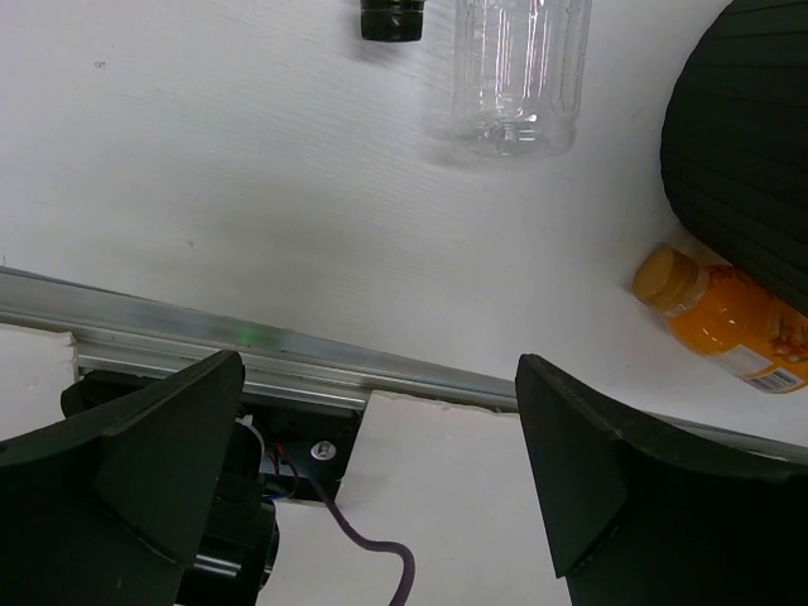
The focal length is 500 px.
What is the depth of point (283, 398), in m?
0.37
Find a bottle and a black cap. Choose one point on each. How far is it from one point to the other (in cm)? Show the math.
Bottle: pixel (520, 49), depth ≈ 24.4 cm
Black cap: pixel (388, 19), depth ≈ 22.8 cm
Gap in the image plane ≈ 6.6 cm
Depth gap = 24.4 − 22.8 = 1.6 cm
Distance = √(gap in the image plane² + depth gap²) = √(6.6² + 1.6²) = 6.8 cm
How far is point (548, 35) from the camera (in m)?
0.24
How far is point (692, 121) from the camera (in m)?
0.27
